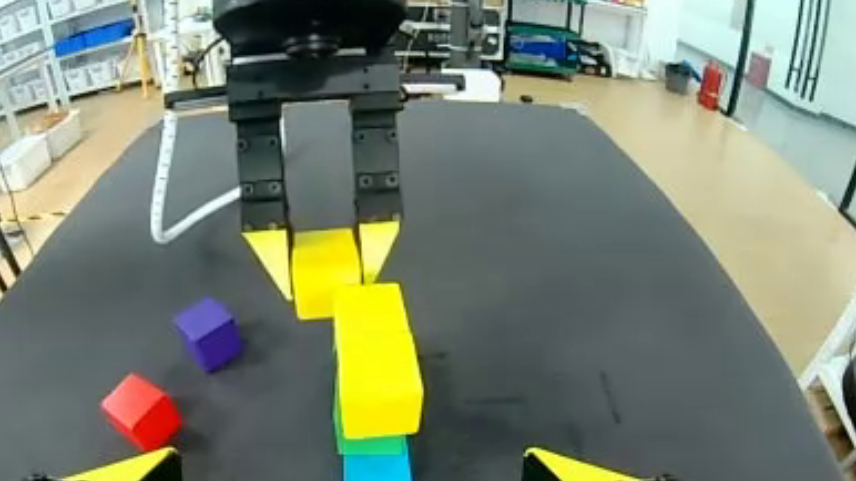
Which way across the photo must the centred yellow cube at column 322, row 253 be dragged so that it reaches the red cube at column 140, row 408? Answer right or left.
=> left
In camera-relative terms, what left/right, up/down and forward/back movement carries the centred yellow cube at column 322, row 253 to the position of the purple cube at column 209, row 329? Measure in mm.
=> left 76 mm / down 40 mm / forward 56 mm
Judging by the image, which way, down or up, should the red cube at column 140, row 408 go to reach the centred yellow cube at column 322, row 253?
=> up
Is the 60 mm finger gap wide enough to fit the centred yellow cube at column 322, row 253? Write 1 for yes and 0 for no.
=> 1
